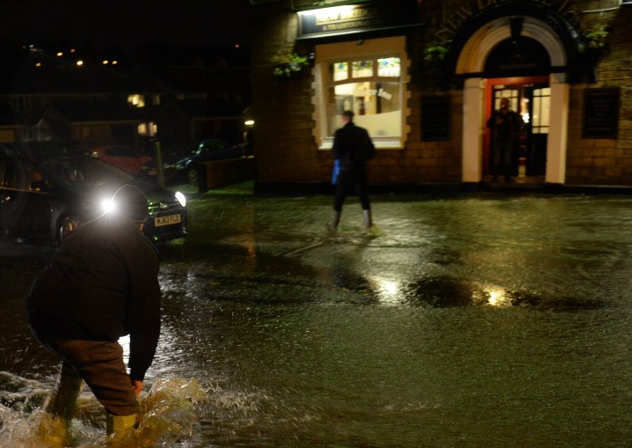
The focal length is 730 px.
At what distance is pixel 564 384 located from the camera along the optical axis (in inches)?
210

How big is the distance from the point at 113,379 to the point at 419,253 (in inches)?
268

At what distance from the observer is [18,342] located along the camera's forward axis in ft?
22.2

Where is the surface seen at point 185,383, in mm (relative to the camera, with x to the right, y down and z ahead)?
(-957, 1170, 5298)

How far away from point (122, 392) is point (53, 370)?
7.53ft

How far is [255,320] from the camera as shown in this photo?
7.25 m

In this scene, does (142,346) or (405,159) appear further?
(405,159)

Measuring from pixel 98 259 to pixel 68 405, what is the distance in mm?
1081

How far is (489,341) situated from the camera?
640 centimetres

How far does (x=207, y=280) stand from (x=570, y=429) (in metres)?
5.50

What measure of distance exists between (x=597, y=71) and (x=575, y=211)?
11.7 feet

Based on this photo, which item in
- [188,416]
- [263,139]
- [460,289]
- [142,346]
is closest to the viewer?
[142,346]

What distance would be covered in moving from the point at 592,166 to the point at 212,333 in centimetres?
1109

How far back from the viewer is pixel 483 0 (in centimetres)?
1607

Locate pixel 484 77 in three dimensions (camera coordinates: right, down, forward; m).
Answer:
(3.68, -3.20, 16.28)

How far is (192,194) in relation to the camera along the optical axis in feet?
64.5

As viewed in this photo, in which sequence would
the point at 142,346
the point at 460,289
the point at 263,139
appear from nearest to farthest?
the point at 142,346, the point at 460,289, the point at 263,139

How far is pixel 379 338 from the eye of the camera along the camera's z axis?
6.57m

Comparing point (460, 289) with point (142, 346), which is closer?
point (142, 346)

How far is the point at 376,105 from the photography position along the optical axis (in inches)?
702

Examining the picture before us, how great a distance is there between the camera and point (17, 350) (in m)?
6.53

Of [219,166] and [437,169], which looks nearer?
[437,169]

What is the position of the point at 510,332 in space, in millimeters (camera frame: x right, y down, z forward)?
(1752, 978, 6643)
